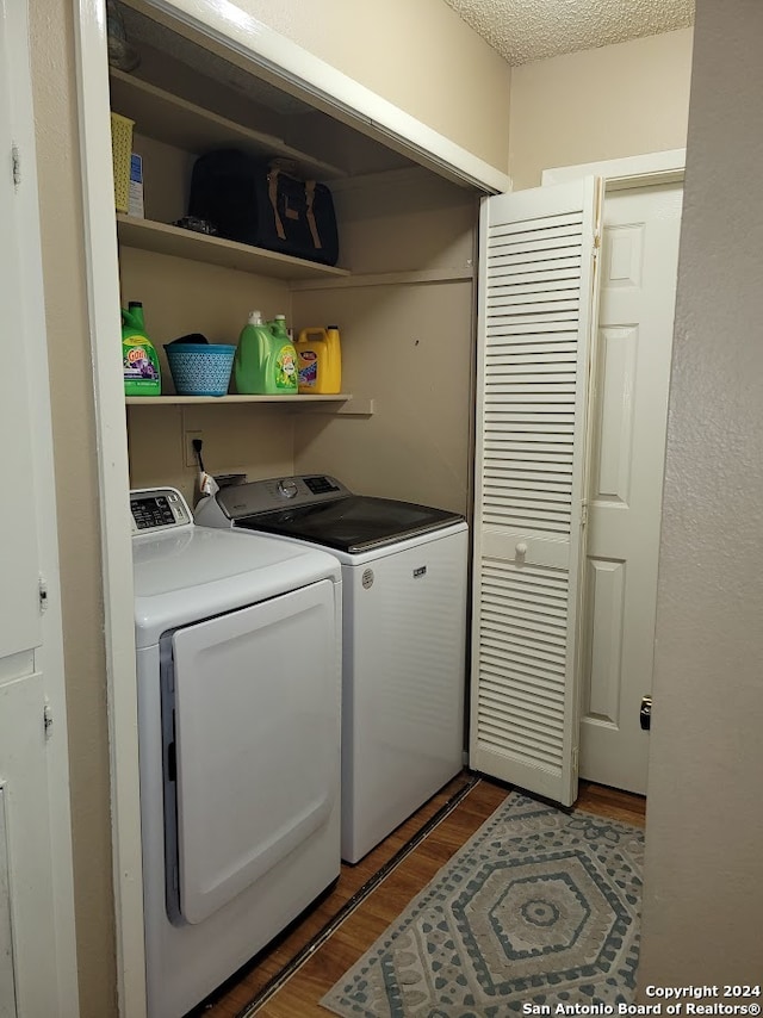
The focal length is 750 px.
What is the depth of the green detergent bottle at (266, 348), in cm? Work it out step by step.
Endpoints: (259, 312), (259, 395)
Real size ~ 27.6 cm
Size in pixels = 395 - 312 = 83 px
Distance = focal length * real size / size in pixels = 750 * 27.6 / 83 = 249.4 cm
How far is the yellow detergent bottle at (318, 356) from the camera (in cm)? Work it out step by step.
Endpoints: (317, 327), (321, 395)
Real size ~ 25.2 cm
Size in pixels = sqrt((321 - 317)**2 + (395 - 327)**2) = 68 px
Distance = focal length * real size / size in pixels = 750 * 25.2 / 68 = 277.9 cm
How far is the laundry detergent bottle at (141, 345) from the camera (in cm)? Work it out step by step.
Endpoints: (138, 302), (143, 396)
Real size ~ 26.1 cm
Size in pixels = sqrt((143 - 138)**2 + (396 - 302)**2) = 94 px
Distance = focal length * real size / size in pixels = 750 * 26.1 / 94 = 208.2 cm
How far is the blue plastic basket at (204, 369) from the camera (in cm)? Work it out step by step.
Endpoints: (164, 352), (235, 352)
Real size ~ 21.1 cm
Size in pixels = 235 - 164 = 71 px
Distance = focal length * real size / size in pixels = 750 * 21.1 / 71 = 222.9 cm
